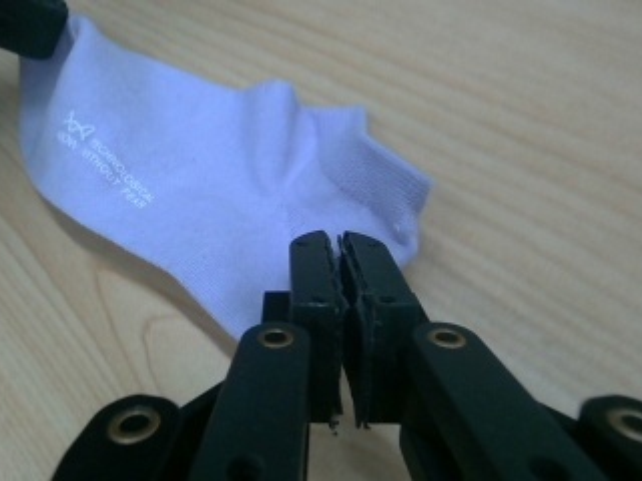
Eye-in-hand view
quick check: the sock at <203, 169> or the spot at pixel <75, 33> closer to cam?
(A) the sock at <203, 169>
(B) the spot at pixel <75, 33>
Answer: A
